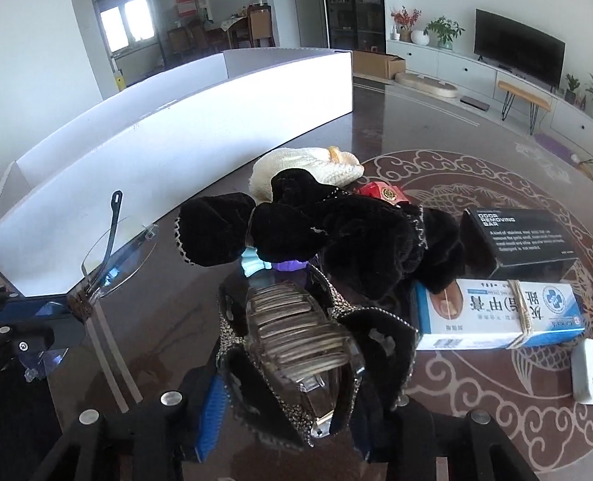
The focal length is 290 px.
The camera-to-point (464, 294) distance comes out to 149 mm.
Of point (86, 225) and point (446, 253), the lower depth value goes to point (446, 253).
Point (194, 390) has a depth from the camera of 74 mm.
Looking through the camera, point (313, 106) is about 346 mm away.
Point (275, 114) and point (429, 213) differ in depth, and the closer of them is point (429, 213).
